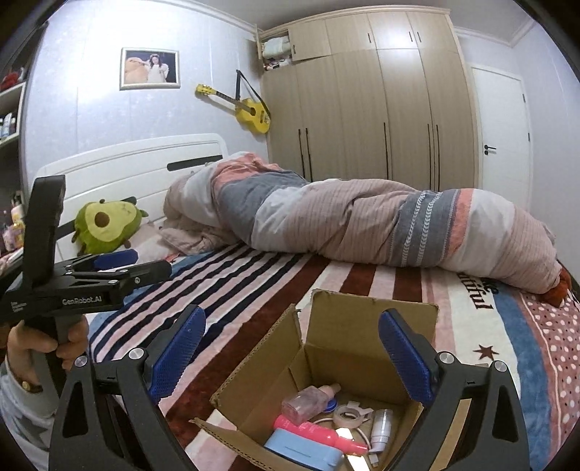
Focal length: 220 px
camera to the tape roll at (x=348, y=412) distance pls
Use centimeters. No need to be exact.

24 centimeters

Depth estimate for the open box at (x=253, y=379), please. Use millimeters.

176 millimeters

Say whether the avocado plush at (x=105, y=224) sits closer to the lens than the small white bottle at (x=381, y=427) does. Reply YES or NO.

NO

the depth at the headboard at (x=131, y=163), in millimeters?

966 millimeters

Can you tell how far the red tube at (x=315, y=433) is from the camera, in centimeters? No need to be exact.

19 centimeters

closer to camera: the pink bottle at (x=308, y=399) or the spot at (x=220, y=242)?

The pink bottle at (x=308, y=399)

